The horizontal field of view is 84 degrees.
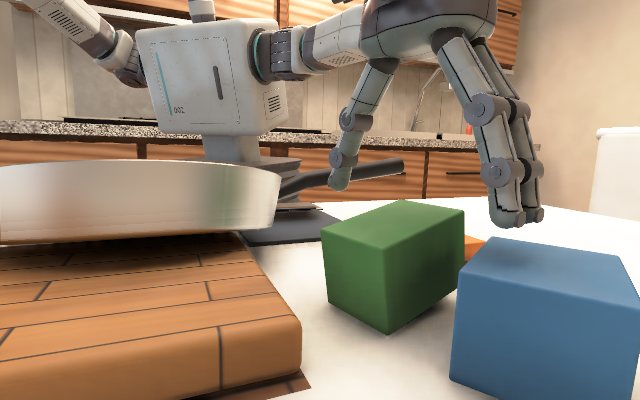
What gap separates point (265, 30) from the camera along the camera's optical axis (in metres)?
0.893

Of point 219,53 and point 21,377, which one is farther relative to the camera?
point 219,53

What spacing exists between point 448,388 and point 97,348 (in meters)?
0.164

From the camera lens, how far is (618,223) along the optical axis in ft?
2.033

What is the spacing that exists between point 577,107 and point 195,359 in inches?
127.13

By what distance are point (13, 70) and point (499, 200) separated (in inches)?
106.07

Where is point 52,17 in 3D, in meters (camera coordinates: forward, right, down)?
(0.843, -0.629, -0.429)

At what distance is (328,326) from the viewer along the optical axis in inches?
9.30

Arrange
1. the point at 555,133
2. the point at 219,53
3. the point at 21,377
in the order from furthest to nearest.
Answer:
the point at 555,133
the point at 219,53
the point at 21,377

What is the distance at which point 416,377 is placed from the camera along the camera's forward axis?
187 mm

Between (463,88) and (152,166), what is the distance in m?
0.197

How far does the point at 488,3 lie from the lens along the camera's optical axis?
0.200 m

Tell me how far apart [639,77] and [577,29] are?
0.591m

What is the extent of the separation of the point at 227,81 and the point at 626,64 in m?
2.728

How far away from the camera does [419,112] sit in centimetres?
293.4

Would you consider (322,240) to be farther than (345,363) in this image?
Yes

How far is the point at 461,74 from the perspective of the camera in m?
0.196

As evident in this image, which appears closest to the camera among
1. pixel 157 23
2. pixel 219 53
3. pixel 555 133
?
pixel 219 53

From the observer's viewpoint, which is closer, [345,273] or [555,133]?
[345,273]

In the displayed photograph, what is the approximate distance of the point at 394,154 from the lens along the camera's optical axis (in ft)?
7.312

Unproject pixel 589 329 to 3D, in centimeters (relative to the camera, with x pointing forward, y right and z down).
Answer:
(14.8, 11.1, 5.3)

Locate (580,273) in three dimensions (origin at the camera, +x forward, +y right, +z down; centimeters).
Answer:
(17.6, 12.8, 3.6)

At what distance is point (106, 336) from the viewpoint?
16.1 cm
